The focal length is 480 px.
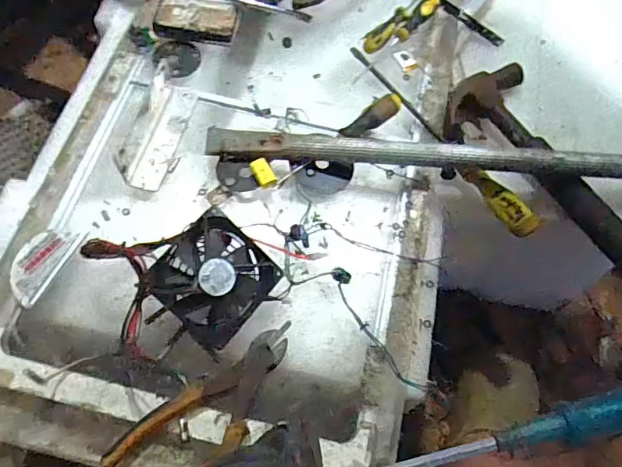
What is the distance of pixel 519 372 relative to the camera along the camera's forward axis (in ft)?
2.27

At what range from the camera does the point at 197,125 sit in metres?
0.54

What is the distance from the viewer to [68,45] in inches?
38.73

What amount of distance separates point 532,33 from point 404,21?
169 mm

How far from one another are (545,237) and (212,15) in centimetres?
55.3

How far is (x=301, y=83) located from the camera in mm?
581

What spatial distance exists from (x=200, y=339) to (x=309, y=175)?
201mm

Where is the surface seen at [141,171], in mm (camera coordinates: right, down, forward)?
(-178, -65, 503)

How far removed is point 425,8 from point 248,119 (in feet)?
0.89

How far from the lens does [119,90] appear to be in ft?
1.81

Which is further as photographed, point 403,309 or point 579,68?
point 579,68

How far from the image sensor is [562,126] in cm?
56.5

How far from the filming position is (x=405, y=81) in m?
0.59

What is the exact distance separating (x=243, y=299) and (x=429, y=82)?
13.78 inches

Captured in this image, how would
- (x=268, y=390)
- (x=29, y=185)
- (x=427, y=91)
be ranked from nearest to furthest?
(x=268, y=390), (x=29, y=185), (x=427, y=91)

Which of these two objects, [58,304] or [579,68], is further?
[579,68]

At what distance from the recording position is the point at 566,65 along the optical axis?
59.6 centimetres

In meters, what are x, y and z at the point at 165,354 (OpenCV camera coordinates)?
(-0.132, 0.108, 0.432)

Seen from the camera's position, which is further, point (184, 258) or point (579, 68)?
point (579, 68)

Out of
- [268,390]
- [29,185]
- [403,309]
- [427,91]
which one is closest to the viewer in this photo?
[268,390]

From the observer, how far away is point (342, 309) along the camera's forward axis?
46.5 cm

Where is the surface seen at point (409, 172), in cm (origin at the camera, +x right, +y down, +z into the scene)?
(10.8, -6.7, 53.6)

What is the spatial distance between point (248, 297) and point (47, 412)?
0.646 feet
